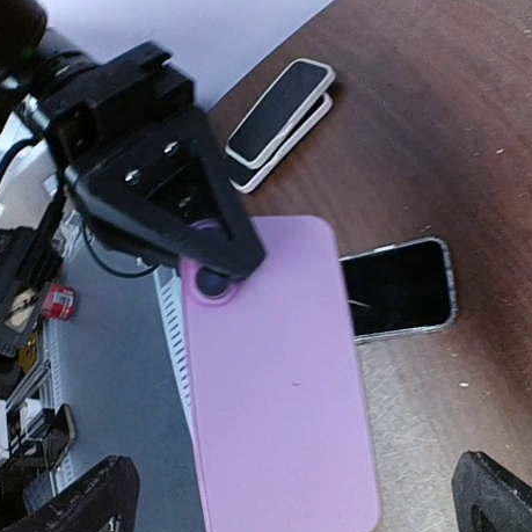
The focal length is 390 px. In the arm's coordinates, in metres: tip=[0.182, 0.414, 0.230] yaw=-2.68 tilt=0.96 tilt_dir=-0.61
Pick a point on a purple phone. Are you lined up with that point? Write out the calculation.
Purple phone: at (284, 445)
Going straight down, the gripper lands at: (460, 436)
Gap right in the image ~ -0.032 m
Gap up in the image ~ 0.008 m (as if seen from straight overhead; perspective puts the point's pixel below the landing spot)
Image right, in the arm's axes = (cos(yaw), sin(yaw)) = (cos(-2.68), sin(-2.68)) = (-0.895, -0.445)
Image up, in the arm's axes = (-sin(yaw), cos(yaw)) = (0.445, -0.895)
Move = gap right * image right + gap up * image up = -0.032 * (-0.895, -0.445) + 0.008 * (0.445, -0.895) = (0.032, 0.007) m
Target = tip + move = (0.182, 0.414) + (0.032, 0.007) = (0.214, 0.421) m
Distance to move = sqrt(0.032**2 + 0.007**2) = 0.033 m
Lined up (within 0.02 m)? 0.033 >= 0.02, so no
